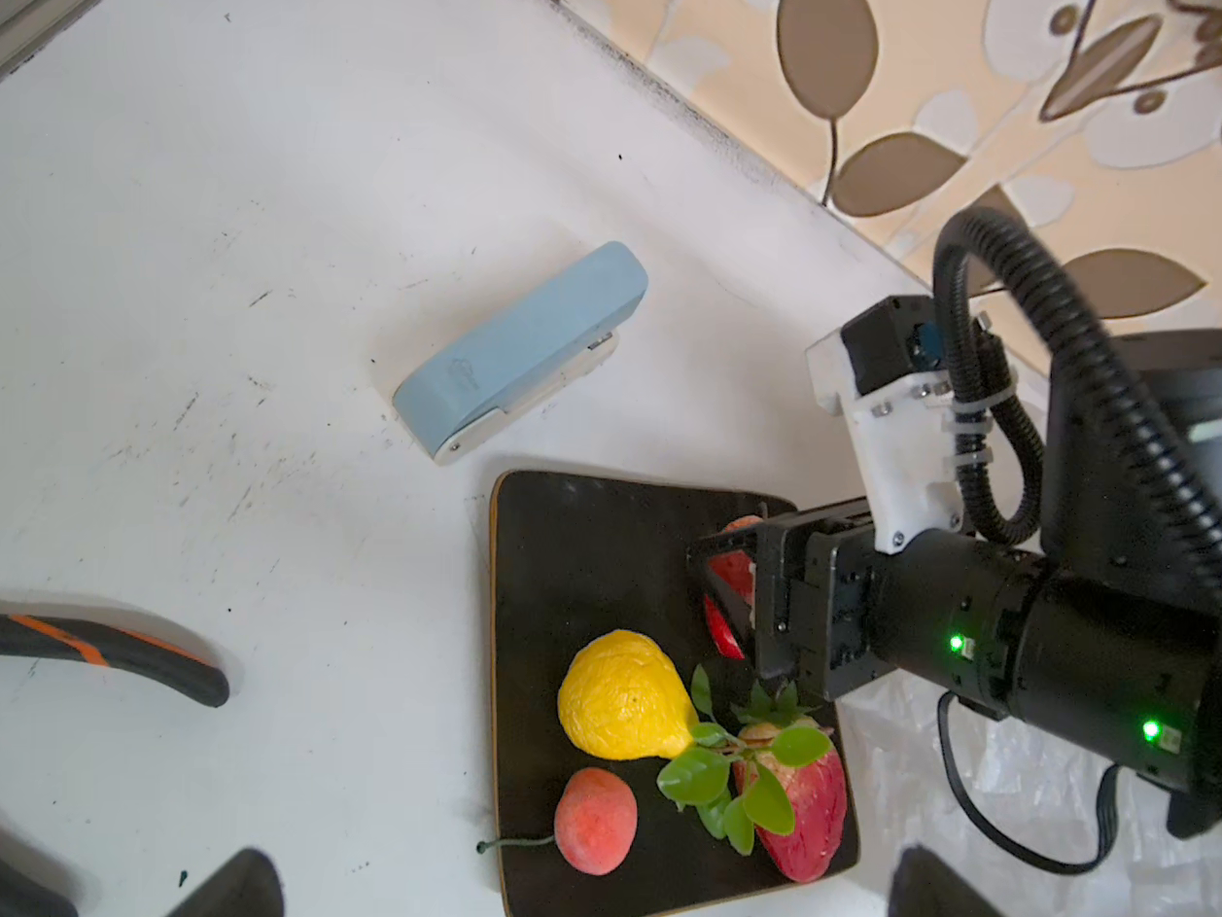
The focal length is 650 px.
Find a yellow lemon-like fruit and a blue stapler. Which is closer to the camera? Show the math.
Yellow lemon-like fruit: at (626, 710), depth ≈ 28.3 cm
Blue stapler: at (548, 337), depth ≈ 32.8 cm
Comparison: 28.3 < 32.8
Closer: yellow lemon-like fruit
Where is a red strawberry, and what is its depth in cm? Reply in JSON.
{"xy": [815, 836], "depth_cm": 31.7}
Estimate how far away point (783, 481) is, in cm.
44.3
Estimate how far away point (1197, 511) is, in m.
0.135
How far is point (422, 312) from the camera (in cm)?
36.9
